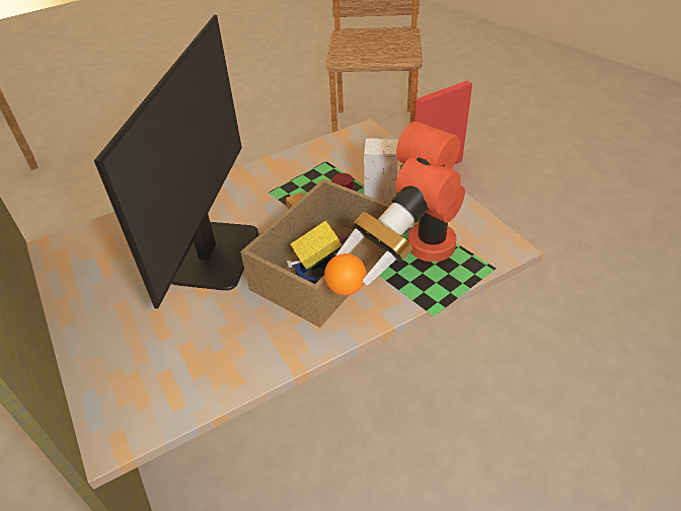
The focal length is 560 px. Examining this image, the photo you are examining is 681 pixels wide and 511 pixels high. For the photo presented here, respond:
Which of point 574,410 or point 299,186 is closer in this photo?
point 299,186

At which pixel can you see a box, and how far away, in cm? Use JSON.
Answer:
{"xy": [380, 168], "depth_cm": 131.4}

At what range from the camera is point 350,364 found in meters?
1.95

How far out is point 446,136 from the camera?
1.07 metres

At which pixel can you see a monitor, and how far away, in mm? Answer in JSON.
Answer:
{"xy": [179, 174], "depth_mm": 1116}

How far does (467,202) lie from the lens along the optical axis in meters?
1.47

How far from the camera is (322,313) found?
1172 mm

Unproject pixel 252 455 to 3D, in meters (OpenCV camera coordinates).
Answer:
(-0.269, 0.614, 1.720)

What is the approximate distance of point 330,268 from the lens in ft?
3.47

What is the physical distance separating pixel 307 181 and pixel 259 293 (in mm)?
426

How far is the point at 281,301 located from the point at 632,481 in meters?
1.17

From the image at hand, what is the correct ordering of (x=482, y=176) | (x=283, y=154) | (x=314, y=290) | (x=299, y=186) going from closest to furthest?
(x=314, y=290) < (x=299, y=186) < (x=283, y=154) < (x=482, y=176)

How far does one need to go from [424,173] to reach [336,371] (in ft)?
3.40

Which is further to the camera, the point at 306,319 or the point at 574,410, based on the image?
the point at 574,410

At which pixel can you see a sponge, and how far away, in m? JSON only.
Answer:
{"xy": [316, 245], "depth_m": 1.206}

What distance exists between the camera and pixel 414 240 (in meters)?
1.32

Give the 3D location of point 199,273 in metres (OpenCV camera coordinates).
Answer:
(-0.330, 0.041, 1.304)

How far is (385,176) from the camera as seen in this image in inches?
52.30

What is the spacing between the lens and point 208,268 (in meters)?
1.31

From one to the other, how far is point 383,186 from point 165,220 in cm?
52.7
